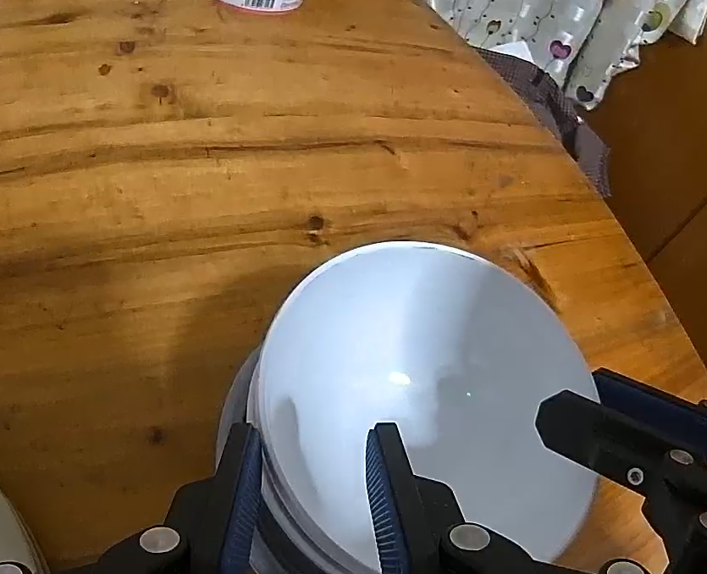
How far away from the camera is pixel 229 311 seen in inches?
8.97

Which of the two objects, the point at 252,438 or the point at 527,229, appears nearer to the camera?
the point at 252,438

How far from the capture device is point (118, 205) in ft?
0.79

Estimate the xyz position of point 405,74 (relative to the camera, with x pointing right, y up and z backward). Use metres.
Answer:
(0.046, 0.177, -0.408)

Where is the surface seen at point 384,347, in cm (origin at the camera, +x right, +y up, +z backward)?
(1.0, -2.0, -17.1)

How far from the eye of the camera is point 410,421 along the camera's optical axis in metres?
0.17

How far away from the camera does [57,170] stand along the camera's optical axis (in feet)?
0.80

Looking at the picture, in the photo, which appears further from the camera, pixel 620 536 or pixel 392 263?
pixel 620 536

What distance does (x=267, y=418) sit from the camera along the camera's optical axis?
119 millimetres

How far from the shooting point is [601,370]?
0.17 m

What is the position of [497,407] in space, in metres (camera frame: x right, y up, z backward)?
(0.050, -0.041, -0.172)

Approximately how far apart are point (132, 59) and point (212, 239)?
0.17m

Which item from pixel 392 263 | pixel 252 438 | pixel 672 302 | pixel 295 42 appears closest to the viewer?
pixel 252 438

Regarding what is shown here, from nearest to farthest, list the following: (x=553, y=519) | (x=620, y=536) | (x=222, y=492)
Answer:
1. (x=222, y=492)
2. (x=553, y=519)
3. (x=620, y=536)

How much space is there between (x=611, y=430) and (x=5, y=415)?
0.21 m

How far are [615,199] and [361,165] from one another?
896mm

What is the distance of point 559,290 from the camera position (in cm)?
31.0

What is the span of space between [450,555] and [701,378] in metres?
0.34

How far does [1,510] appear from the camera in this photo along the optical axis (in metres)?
0.12

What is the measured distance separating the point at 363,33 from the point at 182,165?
0.832 feet

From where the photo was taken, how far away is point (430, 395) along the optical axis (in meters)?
0.18

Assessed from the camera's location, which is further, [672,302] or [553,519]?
[672,302]

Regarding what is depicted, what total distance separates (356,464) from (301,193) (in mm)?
174
